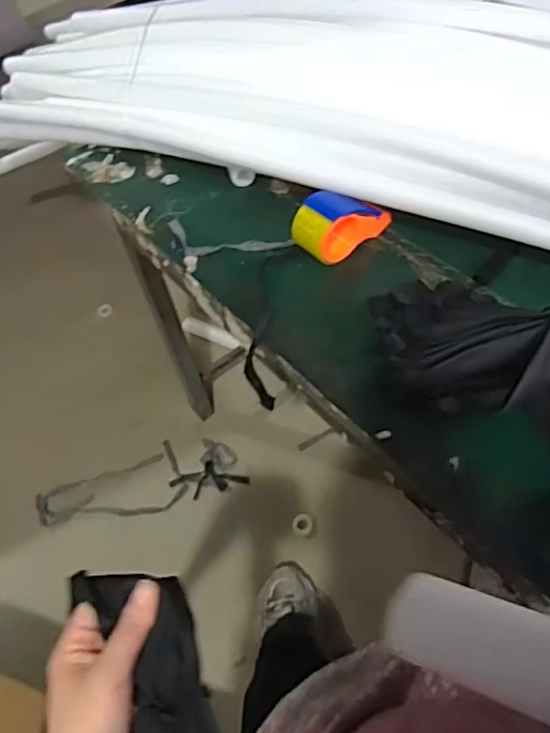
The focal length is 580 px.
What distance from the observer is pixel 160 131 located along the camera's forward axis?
1052 millimetres

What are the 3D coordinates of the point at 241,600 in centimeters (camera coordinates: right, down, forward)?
(-6.3, 47.3, 137.8)

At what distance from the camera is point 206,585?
55.64 inches

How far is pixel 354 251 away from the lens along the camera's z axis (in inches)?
35.80

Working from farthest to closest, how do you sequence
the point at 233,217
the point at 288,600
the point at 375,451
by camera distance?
the point at 288,600 > the point at 233,217 > the point at 375,451

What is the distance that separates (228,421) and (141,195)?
76.9cm

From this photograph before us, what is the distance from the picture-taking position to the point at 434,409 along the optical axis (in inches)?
28.05

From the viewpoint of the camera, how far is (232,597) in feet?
4.54

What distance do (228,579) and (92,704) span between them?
1.02 metres

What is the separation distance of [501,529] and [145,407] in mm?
1271

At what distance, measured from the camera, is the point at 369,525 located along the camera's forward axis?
1.47m

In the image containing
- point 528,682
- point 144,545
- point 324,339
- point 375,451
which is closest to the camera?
point 528,682

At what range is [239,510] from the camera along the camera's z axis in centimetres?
149.6

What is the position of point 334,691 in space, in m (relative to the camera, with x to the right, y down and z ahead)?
(0.075, 0.374, 0.793)

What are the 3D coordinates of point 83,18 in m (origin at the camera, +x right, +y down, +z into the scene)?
(-0.464, -0.838, 1.296)

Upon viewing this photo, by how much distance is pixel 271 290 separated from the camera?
89.0 cm

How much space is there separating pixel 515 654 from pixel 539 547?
38.4cm

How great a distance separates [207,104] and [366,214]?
406mm

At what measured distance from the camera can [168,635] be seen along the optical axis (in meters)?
0.44

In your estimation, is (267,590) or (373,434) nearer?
(373,434)

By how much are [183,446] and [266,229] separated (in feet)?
2.64

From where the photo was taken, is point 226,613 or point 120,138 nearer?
point 120,138

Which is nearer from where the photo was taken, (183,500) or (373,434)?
(373,434)
